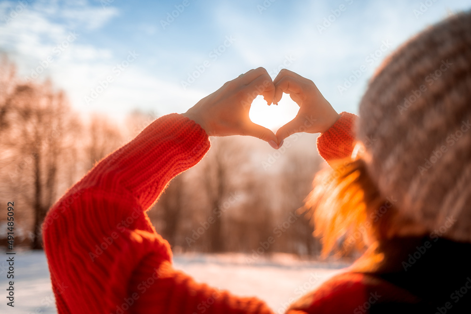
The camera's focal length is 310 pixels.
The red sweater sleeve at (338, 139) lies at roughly 0.501 metres from the camera.
